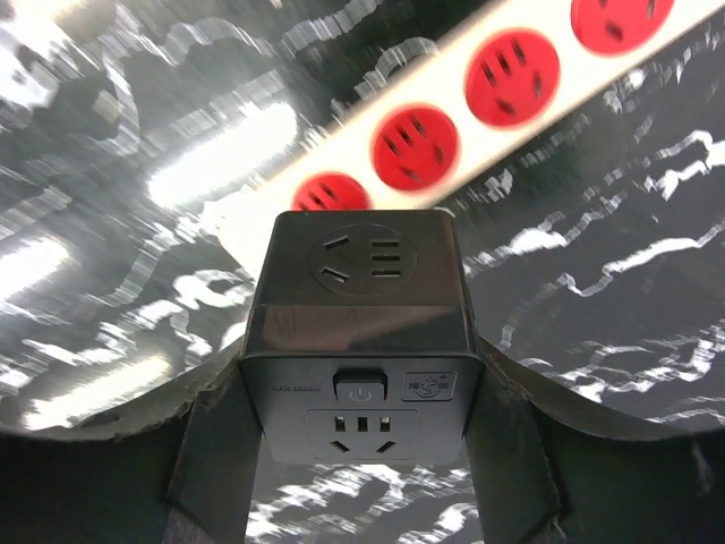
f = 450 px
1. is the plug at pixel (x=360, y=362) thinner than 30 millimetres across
nope
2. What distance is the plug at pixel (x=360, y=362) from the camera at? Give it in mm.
approx. 105 millimetres
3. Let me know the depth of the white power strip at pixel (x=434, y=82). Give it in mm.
approx. 169 millimetres
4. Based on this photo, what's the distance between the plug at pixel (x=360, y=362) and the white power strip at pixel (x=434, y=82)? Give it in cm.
approx. 11.7 centimetres
